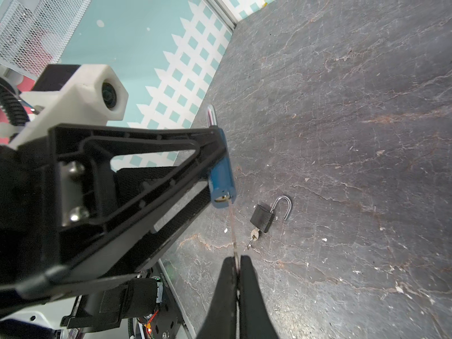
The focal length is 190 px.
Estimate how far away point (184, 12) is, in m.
0.625
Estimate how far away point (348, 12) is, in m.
0.322
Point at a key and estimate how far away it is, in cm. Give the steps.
Position in the image: (255, 233)
Edges: (249, 247), (257, 228)
Apparent size = sqrt((257 - 249)^2 + (247 - 228)^2) = 21 px
Real size ≈ 3.2 cm
Depth = focal length * real size / apparent size = 190 * 3.2 / 21 = 29.0 cm
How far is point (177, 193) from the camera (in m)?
0.091
